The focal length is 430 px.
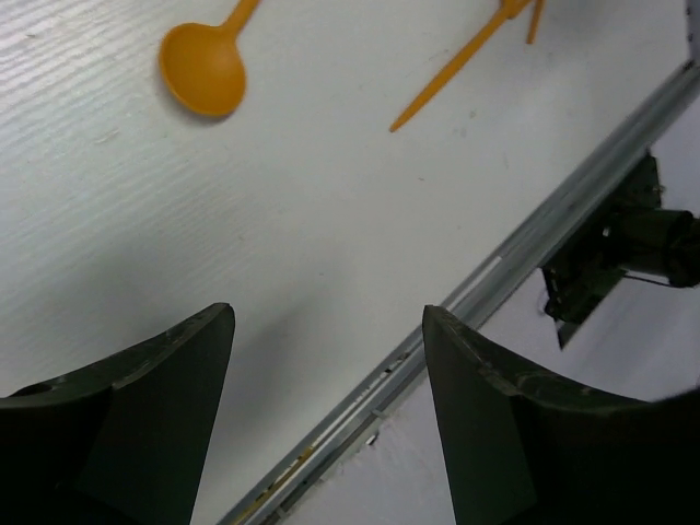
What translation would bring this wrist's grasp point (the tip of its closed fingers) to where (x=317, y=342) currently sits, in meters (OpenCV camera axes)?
(-0.010, 0.032, 0.124)

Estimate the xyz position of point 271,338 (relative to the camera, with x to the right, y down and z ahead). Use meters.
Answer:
(-0.041, 0.043, 0.255)

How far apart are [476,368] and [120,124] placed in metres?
0.184

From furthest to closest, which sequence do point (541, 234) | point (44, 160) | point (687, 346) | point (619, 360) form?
1. point (687, 346)
2. point (619, 360)
3. point (541, 234)
4. point (44, 160)

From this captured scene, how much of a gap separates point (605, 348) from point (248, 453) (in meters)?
0.427

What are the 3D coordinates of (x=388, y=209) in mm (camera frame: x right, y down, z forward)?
(31, -38, 284)

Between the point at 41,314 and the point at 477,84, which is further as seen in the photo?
the point at 477,84

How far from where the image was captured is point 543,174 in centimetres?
36.7

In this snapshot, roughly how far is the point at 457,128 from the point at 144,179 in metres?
0.210

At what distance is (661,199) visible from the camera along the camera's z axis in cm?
48.5

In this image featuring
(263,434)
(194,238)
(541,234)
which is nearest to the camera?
(194,238)

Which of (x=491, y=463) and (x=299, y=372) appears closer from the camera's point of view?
(x=491, y=463)

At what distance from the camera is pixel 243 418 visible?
25.5cm

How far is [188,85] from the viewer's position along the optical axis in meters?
0.192

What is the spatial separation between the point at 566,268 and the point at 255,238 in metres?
0.309

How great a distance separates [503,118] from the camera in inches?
12.83

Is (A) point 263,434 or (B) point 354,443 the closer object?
(A) point 263,434

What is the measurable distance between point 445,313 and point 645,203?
1.480ft

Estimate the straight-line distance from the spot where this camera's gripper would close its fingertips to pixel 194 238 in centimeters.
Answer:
10.4

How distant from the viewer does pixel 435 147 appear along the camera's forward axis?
0.295 metres

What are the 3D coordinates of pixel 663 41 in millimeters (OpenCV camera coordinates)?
(327, -230, 433)

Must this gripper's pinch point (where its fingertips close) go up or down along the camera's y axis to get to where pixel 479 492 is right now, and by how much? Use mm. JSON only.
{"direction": "down", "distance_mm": 31}

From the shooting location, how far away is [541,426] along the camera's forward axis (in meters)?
0.061

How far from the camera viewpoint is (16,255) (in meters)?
0.181

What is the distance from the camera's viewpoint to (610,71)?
393 mm

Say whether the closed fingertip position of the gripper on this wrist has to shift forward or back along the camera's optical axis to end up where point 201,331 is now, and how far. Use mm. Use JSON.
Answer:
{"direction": "back", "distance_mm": 30}

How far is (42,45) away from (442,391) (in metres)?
0.201
